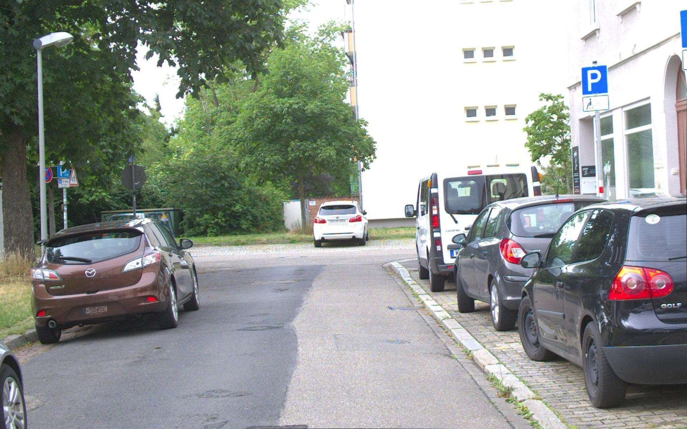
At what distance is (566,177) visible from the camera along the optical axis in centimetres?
5639

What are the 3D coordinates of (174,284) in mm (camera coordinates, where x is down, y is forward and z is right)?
(912, 15195, -2065)

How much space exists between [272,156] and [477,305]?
3103cm

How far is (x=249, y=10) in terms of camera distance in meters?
26.5

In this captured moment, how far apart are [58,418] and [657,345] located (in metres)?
4.50

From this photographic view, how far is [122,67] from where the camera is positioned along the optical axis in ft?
90.2

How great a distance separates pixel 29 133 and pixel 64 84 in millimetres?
1979

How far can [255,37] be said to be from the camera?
82.4ft

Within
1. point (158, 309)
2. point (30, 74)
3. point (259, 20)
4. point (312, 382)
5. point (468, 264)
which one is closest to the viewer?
point (312, 382)

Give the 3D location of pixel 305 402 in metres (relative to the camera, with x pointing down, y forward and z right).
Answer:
(1.47, 9.48, -0.28)

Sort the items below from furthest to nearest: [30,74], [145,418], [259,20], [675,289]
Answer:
[259,20] → [30,74] → [145,418] → [675,289]

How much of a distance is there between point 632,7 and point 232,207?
110 ft

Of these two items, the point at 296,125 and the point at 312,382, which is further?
the point at 296,125

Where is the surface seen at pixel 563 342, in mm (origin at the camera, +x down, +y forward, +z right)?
(1282, 11939, 2166)

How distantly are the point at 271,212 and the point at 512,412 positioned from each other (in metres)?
47.6

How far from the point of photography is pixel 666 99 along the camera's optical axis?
69.9 feet

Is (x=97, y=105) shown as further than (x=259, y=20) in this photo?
No

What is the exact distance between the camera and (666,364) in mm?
8070

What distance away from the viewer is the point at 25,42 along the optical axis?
23955mm

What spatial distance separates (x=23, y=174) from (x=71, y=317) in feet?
38.9

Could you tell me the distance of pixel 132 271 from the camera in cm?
1495

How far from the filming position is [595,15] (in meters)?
26.9

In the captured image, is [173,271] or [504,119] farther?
[504,119]
